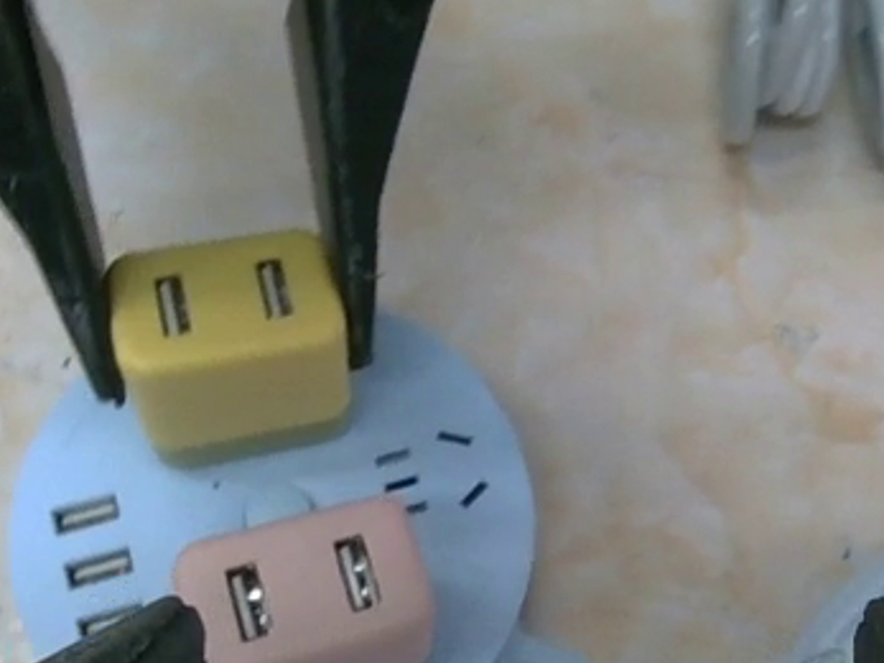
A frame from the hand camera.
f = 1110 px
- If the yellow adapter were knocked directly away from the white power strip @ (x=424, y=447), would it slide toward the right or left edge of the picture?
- Left.
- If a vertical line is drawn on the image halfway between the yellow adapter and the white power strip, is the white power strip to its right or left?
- Right.
